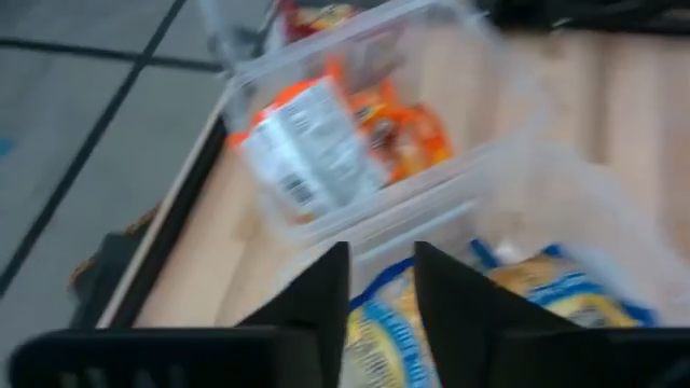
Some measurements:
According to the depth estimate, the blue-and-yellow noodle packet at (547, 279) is 262 mm from the camera.
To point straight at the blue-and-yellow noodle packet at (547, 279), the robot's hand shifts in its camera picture down.
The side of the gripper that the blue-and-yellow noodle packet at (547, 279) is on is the right.
